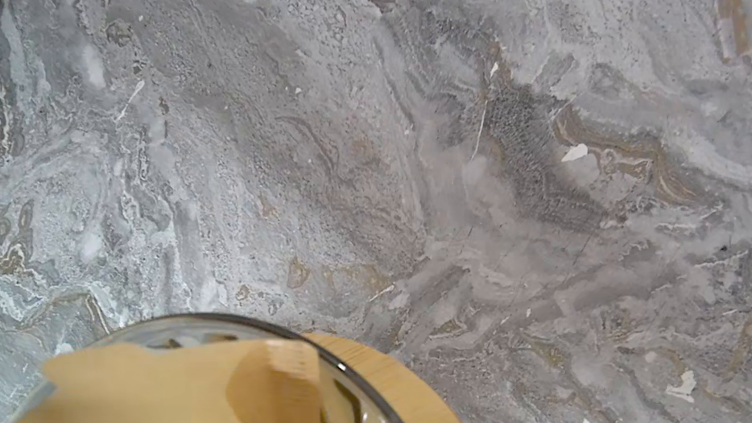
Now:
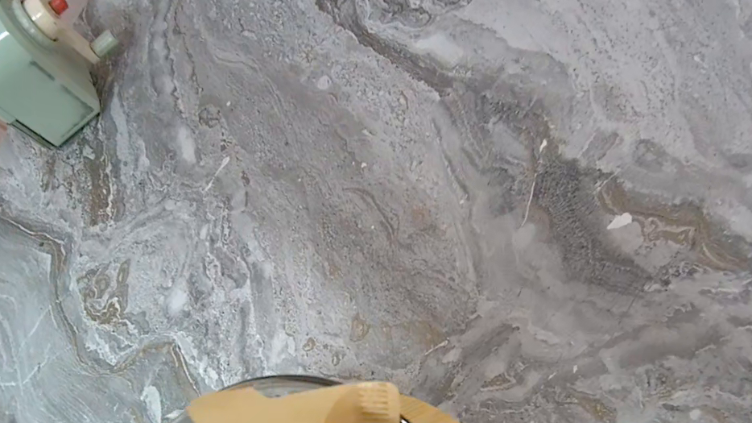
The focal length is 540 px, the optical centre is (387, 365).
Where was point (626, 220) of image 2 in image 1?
[582, 151]
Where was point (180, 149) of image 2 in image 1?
[86, 71]
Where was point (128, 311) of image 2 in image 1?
[34, 259]
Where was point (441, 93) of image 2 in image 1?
[383, 9]
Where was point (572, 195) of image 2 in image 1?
[526, 124]
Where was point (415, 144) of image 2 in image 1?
[355, 67]
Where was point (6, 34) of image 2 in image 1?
out of view
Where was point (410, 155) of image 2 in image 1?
[349, 80]
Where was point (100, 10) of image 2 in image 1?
out of view
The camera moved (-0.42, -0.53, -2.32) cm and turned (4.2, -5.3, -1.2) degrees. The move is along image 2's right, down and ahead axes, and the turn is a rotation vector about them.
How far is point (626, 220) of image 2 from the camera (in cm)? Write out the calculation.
Match in image 1: (582, 151)
Lens distortion: small, but non-square pixels can throw off triangulation
Depth by eye: about 29.0 cm
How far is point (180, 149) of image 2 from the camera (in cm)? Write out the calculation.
Match in image 1: (86, 71)
Lens distortion: small, but non-square pixels can throw off triangulation
Depth by eye: about 40.3 cm
